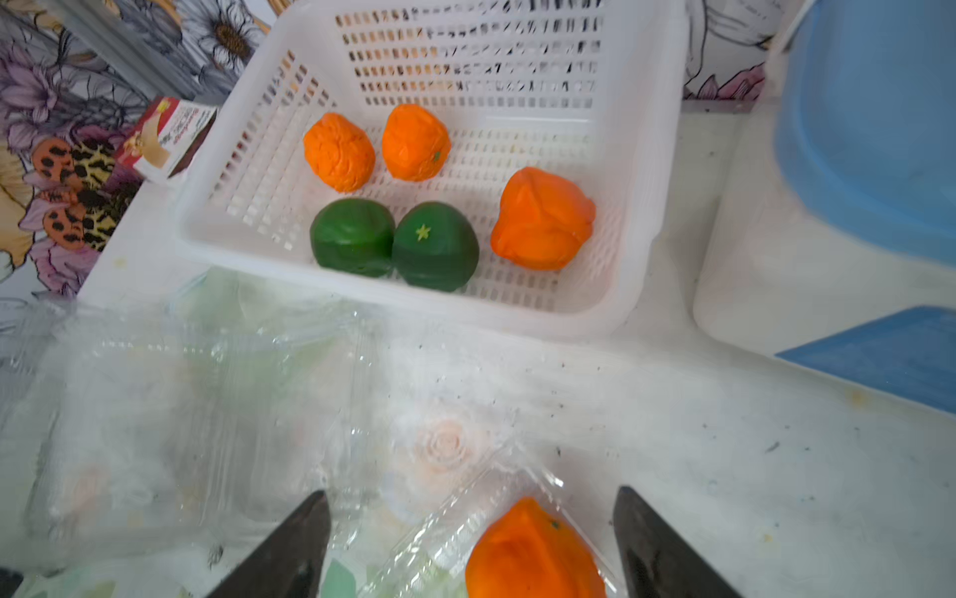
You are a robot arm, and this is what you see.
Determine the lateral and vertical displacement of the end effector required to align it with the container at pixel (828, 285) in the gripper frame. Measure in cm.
14.0 cm to the right, 3.8 cm up
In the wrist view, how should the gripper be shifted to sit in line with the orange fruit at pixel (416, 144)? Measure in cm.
5.2 cm to the left, 7.8 cm up
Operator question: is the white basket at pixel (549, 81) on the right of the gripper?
Yep
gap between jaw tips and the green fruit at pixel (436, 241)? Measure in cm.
19.0 cm
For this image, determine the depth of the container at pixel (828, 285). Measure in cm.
13.2 cm
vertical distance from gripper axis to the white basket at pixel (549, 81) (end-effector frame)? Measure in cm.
12.7 cm up
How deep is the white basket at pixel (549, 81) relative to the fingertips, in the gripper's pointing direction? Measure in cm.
31.0 cm
